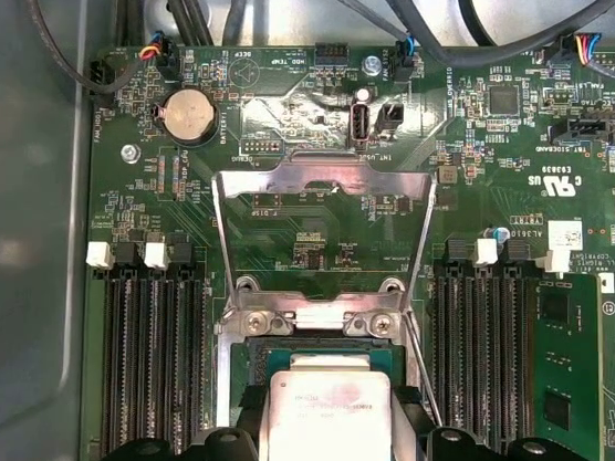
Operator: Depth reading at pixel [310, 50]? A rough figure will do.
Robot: 174 millimeters
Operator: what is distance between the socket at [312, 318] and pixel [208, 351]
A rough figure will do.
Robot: 41 millimeters
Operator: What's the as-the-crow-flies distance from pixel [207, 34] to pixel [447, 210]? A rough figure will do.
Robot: 124 millimeters
